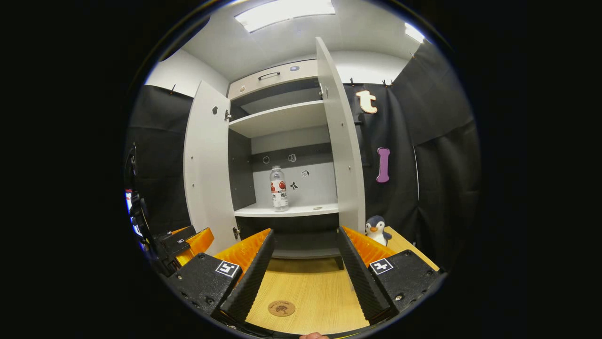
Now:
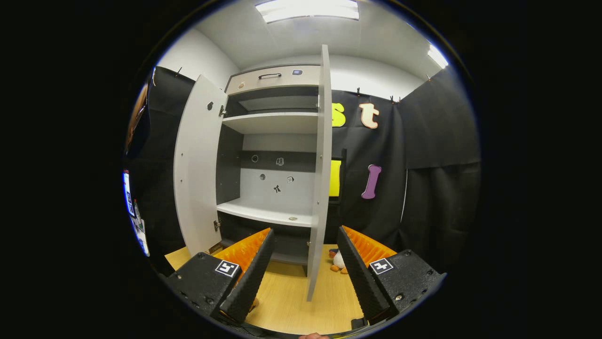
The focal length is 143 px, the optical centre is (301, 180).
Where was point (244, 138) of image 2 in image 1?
[251, 142]
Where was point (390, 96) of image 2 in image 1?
[382, 81]
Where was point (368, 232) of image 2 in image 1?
[388, 216]
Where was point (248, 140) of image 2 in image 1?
[256, 143]
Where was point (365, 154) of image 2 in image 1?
[372, 139]
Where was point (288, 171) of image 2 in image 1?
[301, 166]
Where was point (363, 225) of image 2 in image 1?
[384, 208]
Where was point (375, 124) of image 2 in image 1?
[375, 109]
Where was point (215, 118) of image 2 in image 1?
[221, 122]
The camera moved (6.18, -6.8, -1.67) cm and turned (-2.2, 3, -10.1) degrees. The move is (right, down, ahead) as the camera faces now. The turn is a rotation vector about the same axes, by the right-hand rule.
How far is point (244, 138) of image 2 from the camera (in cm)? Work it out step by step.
Same point in image 1: (251, 142)
Lens distortion: too large to triangulate
Depth by eye: about 86.7 cm
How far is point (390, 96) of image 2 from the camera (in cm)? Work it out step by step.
Same point in image 1: (382, 81)
Lens distortion: too large to triangulate
Depth by eye: about 87.6 cm
